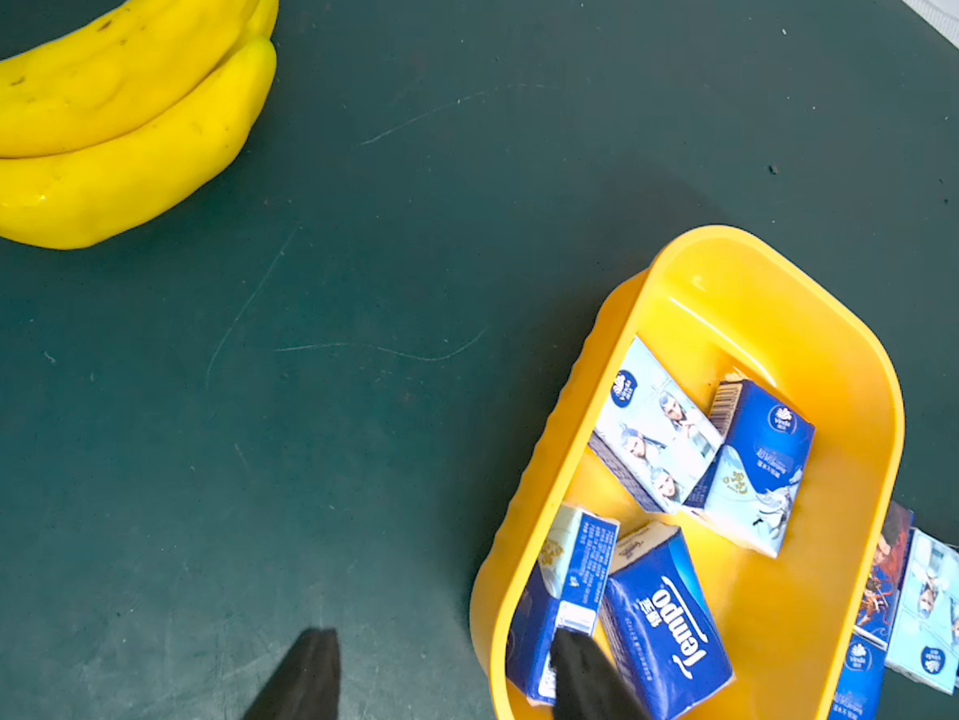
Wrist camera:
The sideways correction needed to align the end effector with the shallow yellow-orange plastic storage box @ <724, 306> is 6.2 in right.
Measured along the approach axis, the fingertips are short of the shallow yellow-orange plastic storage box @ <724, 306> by 9.0 in.
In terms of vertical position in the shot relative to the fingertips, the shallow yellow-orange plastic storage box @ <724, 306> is further up.
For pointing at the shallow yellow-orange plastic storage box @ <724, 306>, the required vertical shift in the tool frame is down.
